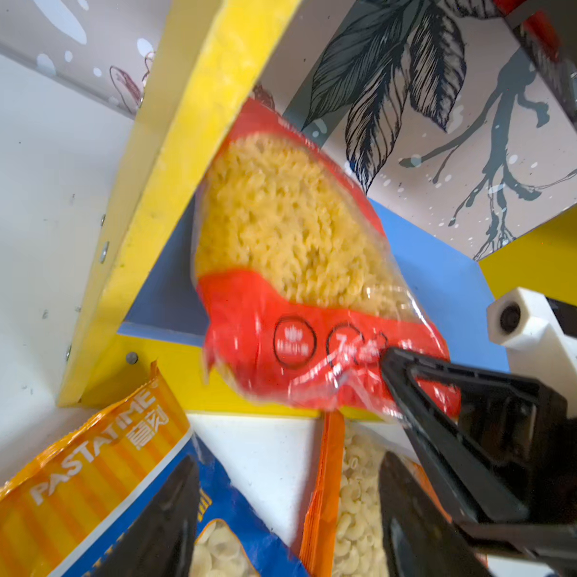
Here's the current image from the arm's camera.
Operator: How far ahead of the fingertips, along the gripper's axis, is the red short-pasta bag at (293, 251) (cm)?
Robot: 8.9 centimetres
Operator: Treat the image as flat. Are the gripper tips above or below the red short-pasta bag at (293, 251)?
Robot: below
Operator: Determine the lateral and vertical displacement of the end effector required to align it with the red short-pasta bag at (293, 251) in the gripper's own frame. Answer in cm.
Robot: right: 0.5 centimetres / up: 2.8 centimetres
